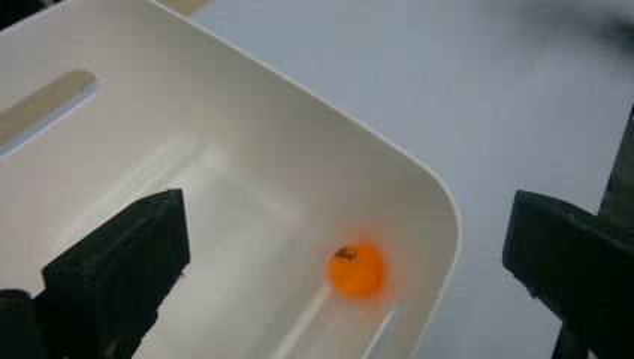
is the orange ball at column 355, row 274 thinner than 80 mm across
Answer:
Yes.
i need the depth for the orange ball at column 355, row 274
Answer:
About 254 mm.
